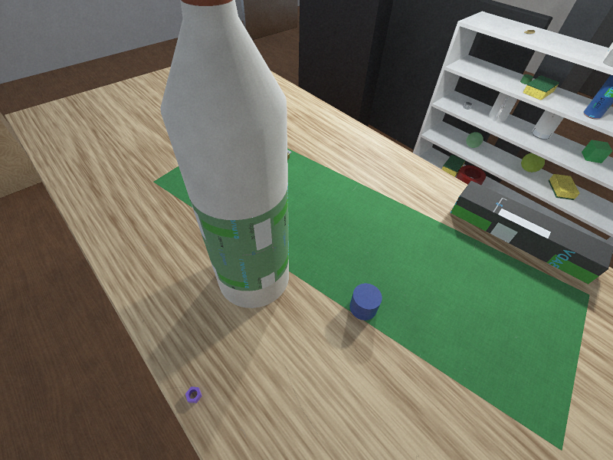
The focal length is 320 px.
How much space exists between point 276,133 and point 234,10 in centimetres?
7.4

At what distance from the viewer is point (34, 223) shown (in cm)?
149.1

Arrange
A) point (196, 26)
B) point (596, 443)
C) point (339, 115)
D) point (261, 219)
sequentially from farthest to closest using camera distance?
point (339, 115) > point (596, 443) > point (261, 219) > point (196, 26)

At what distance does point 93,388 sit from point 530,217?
4.227ft

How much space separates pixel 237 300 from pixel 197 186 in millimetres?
170

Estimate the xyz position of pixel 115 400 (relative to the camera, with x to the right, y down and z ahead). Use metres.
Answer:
(-0.610, 0.544, 1.036)

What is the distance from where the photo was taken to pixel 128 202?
0.48m

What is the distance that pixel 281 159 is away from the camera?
249 mm

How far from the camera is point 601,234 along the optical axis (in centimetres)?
156.3

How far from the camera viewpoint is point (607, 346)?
1.204 ft

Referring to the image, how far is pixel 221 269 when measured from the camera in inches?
13.04

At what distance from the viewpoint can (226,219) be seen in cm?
26.3

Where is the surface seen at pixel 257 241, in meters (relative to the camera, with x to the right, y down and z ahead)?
(-0.044, 0.010, 0.291)

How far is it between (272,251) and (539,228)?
361 mm

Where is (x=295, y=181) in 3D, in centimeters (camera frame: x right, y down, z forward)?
(-1.8, -7.9, 52.8)

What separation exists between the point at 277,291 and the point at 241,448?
0.505 ft

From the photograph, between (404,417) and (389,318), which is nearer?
(404,417)

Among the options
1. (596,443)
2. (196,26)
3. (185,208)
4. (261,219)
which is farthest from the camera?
(185,208)

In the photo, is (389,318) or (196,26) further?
(389,318)

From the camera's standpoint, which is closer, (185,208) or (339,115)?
(185,208)

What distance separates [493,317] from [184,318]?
0.36 m

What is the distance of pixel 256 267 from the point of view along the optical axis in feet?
1.05

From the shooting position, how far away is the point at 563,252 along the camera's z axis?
41.5 centimetres
